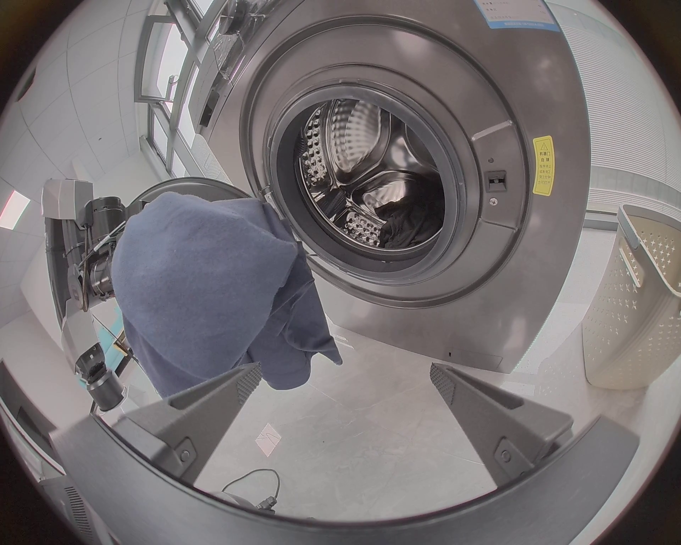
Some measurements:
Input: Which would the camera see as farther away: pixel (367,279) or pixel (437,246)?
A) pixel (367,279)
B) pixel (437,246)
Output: A)
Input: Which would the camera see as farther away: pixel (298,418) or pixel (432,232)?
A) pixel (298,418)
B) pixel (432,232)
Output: A)
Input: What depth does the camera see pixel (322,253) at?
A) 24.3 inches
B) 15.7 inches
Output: B)
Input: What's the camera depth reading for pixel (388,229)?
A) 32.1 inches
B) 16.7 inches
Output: B)
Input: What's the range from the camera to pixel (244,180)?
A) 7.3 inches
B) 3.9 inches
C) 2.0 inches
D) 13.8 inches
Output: D)
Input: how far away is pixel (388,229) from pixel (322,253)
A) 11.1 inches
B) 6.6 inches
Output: B)
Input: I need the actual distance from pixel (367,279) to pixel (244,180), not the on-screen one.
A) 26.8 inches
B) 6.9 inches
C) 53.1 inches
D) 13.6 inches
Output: D)
